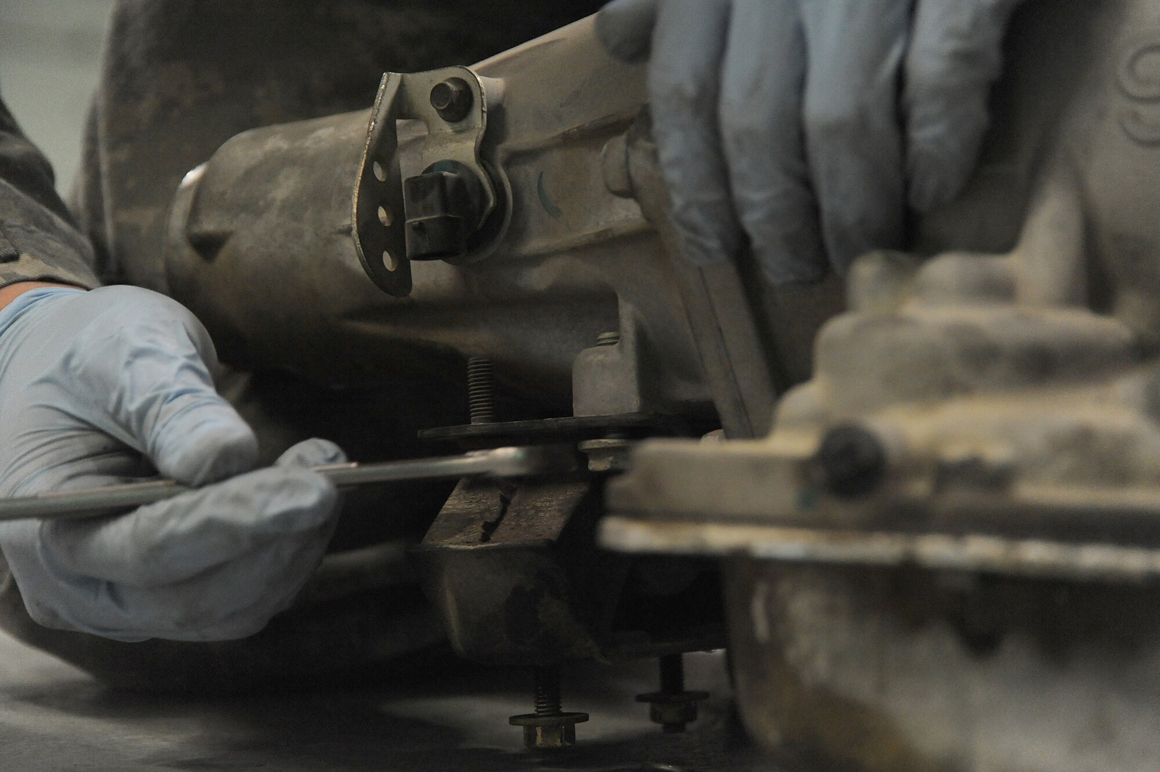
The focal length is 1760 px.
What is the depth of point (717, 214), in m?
0.43
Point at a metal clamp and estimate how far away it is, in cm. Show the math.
Location: (436, 155)
Endpoints: (373, 281), (455, 67)
Span in the image = √((455 − 373)² + (281 − 67)²) = 229 px
Physical span ≈ 6.8 cm
Distance = focal length × physical span / span in the image = 1760 × 6.8 / 229 = 52.3 cm
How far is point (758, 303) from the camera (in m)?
0.45
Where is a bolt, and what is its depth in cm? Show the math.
Location: (548, 716)
Endpoints: (547, 668), (548, 748)
Span in the image = √((548 − 547)² + (748 − 668)²) = 80 px
Physical span ≈ 2.4 cm
Distance = focal length × physical span / span in the image = 1760 × 2.4 / 80 = 52.8 cm
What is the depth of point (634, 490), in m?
0.37
